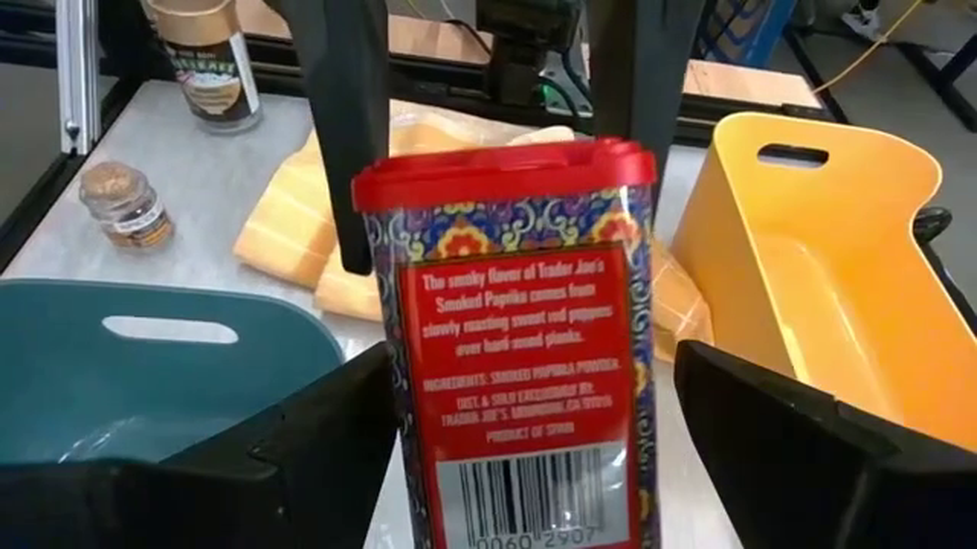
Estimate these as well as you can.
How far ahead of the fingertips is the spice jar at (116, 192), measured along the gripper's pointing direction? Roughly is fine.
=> 22cm.
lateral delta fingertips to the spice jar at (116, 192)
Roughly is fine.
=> Left: 26cm.
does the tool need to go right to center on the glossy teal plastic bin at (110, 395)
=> No.
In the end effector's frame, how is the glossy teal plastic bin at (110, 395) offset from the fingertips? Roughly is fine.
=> Left: 23cm; down: 10cm; forward: 14cm.
